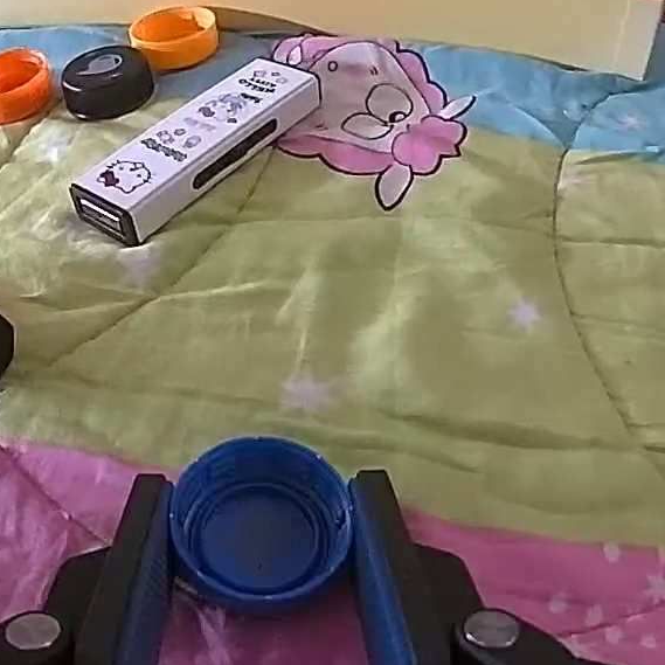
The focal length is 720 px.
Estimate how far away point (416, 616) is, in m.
0.08
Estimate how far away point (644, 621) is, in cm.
10.7
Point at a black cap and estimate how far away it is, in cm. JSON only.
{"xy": [106, 80], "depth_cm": 21.4}
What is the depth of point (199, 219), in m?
0.18
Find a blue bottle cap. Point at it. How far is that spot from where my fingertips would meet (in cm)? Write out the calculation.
Where the fingertips would meet: pixel (270, 506), depth ≈ 12.9 cm
Blue bottle cap: pixel (256, 512), depth ≈ 12.0 cm
Ahead = object depth - fingertip depth = 12.0 - 12.9 = -0.9 cm
Right of the fingertips ≈ -0.3 cm
Down from the fingertips ≈ -0.2 cm
Total distance = √(ahead² + right² + down²) = √((-0.9)² + (-0.3)² + (-0.2)²) = 1.0 cm
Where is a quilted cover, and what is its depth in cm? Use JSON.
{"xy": [652, 348], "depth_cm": 14.7}
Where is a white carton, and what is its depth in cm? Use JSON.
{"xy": [178, 159], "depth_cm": 18.3}
